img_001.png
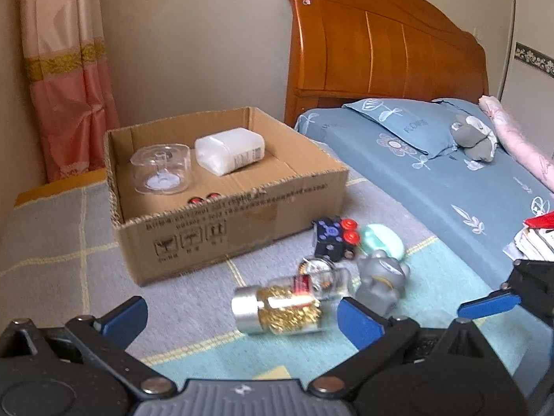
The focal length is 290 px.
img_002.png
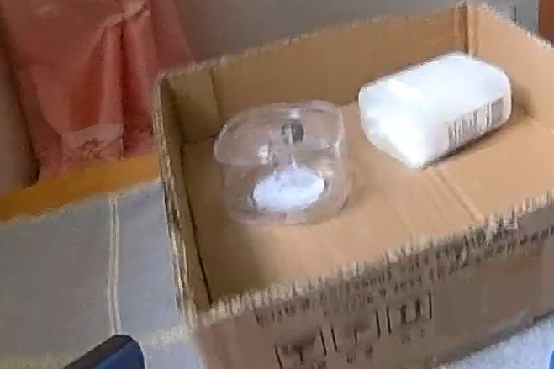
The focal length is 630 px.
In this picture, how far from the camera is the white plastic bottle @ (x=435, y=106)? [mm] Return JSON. {"estimate_mm": 388}
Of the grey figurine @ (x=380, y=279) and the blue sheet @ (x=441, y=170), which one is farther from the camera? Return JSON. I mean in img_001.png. {"estimate": "blue sheet"}
